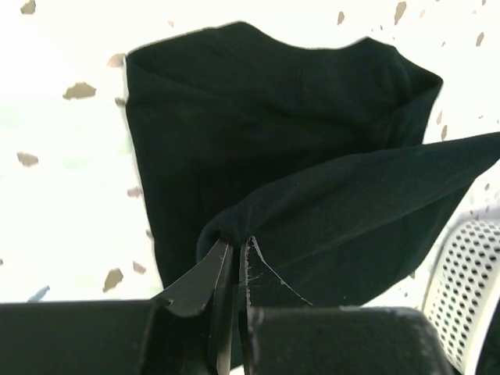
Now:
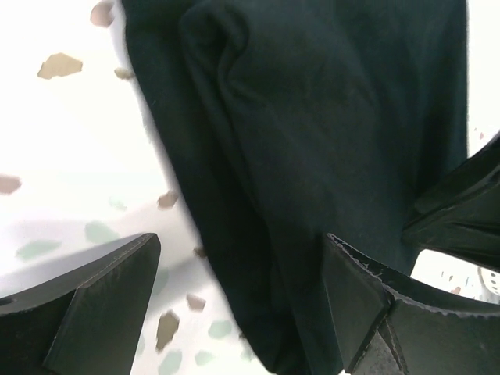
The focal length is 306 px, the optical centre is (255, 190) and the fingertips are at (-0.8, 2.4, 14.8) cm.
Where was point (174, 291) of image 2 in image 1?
[124, 255]
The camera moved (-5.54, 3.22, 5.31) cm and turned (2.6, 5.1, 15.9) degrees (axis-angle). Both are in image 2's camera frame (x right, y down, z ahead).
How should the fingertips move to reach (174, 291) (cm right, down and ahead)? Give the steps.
In image 1: (124, 255)
Lens distortion: small
With the camera's turn undone = (124, 255) rotated by (-2.6, -5.1, -15.9) degrees = (115, 312)
Disparity in x = 115 - 174 = -59 px
Pixels from centre = 115 - 255 = -140 px
Depth = (focal length * move right - pixels from centre * move ahead) / disparity = (306 * (-5.54) - (-140) * 5.31) / (-59) = (-1695.24 - (-743.4)) / (-59) = -951.84 / (-59) = 16.1 cm
Right of the camera = (x - centre x) * depth / focal length = (174 - 255) * 16.1 / 306 = -4.3 cm
Down from the camera = (y - centre y) * depth / focal length = (291 - 190) * 16.1 / 306 = 5.3 cm
From the fingertips = (right, down, depth) - fingertips = (-4.3, 5.3, 16.1) - (-0.8, 2.4, 14.8) = (-3.5, 2.9, 1.3) cm
Is that point where the fingertips would close? no
